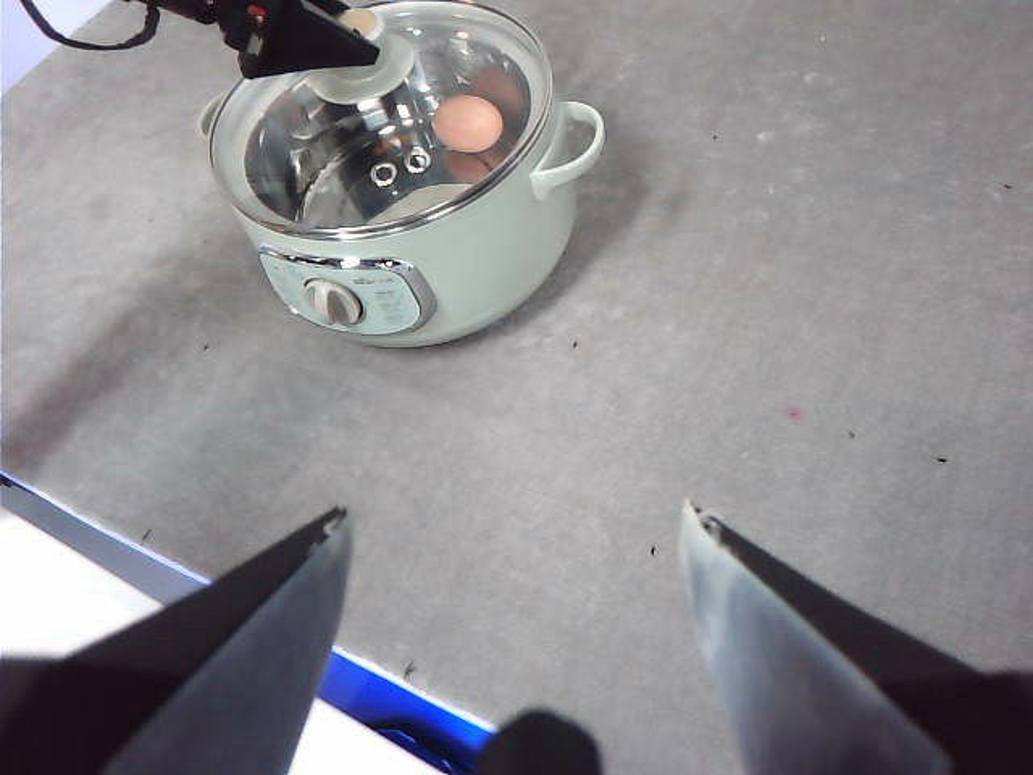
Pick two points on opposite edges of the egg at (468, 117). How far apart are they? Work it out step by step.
Actual size ≈ 4.1 cm
Opposite edges: (468, 96), (468, 152)
Apparent size = 152 - 96 = 56 px
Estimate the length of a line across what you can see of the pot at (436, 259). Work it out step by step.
Actual size ≈ 22.6 cm
Opposite edges: (262, 266), (553, 86)
Apparent size = sqrt((553 - 262)^2 + (266 - 86)^2) = 342 px
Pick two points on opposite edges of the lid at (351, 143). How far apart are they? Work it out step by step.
Actual size ≈ 22.8 cm
Opposite edges: (239, 208), (533, 39)
Apparent size = sqrt((533 - 239)^2 + (208 - 39)^2) = 339 px
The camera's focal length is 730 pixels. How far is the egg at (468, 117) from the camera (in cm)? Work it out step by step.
Depth = focal length * actual size / apparent size = 730 * 4.1 / 56 = 53.4 cm
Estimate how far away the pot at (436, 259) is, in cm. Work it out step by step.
Depth = focal length * actual size / apparent size = 730 * 22.6 / 342 = 48.2 cm
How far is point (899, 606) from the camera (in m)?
0.406
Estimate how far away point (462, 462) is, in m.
0.494
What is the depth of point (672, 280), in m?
0.547
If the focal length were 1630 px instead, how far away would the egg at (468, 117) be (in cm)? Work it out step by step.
Depth = focal length * actual size / apparent size = 1630 * 4.1 / 56 = 119.3 cm
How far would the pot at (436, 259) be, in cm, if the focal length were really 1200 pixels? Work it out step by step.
Depth = focal length * actual size / apparent size = 1200 * 22.6 / 342 = 79.3 cm
